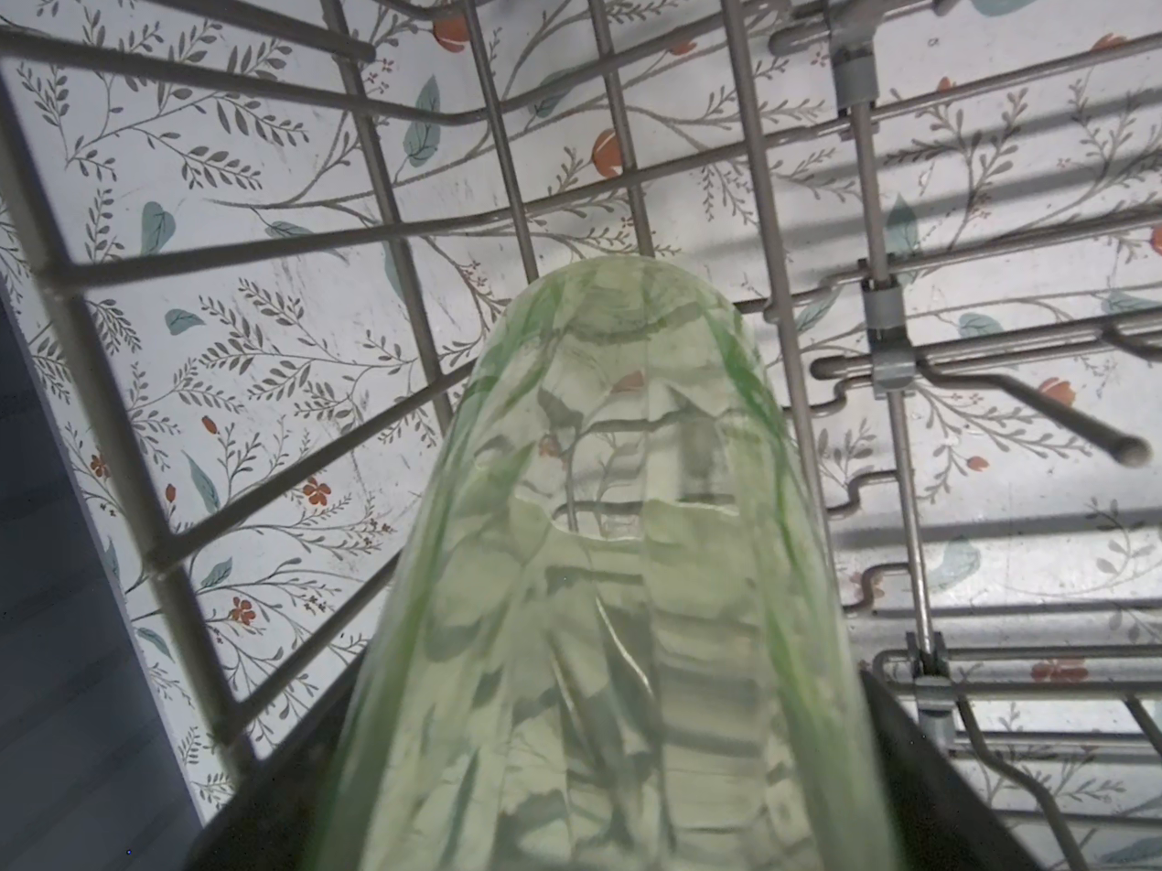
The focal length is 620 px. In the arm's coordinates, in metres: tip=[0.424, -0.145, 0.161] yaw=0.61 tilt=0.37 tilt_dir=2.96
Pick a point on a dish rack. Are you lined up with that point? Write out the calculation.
Dish rack: at (1160, 327)
Spot straight below the gripper: (708, 416)
Gap right in the picture ≈ 0.136 m
Gap up in the picture ≈ 0.037 m
Picture right, in the arm's axes = (cos(yaw), sin(yaw)) = (cos(0.61), sin(0.61)) = (0.820, 0.573)
Picture up, in the arm's axes = (-sin(yaw), cos(yaw)) = (-0.573, 0.820)
Move = gap right × picture right + gap up × picture up = 0.136 × (0.820, 0.573) + 0.037 × (-0.573, 0.820) = (0.090, 0.108) m
Goal = tip + move = (0.424, -0.145) + (0.090, 0.108) = (0.514, -0.037) m
Length of the move = √(0.090² + 0.108²) = 0.141 m
Lined up (within 0.02 m)? 0.141 ≥ 0.02, so no
